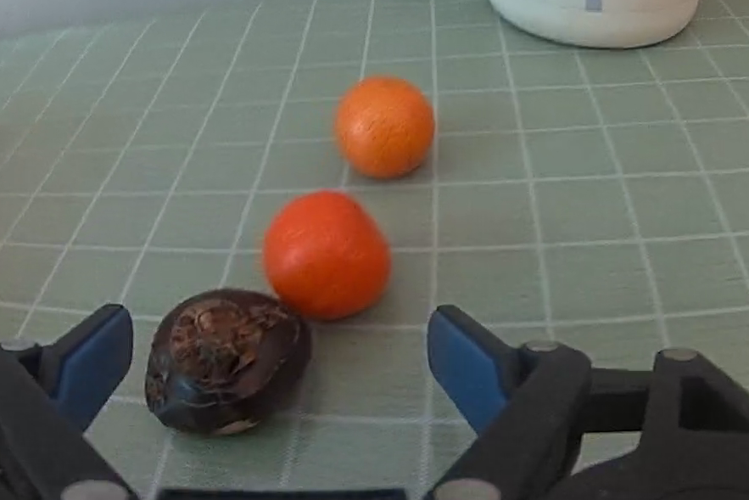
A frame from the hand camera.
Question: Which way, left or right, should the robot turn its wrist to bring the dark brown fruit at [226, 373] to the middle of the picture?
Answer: left

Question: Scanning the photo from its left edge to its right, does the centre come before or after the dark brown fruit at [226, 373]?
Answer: after

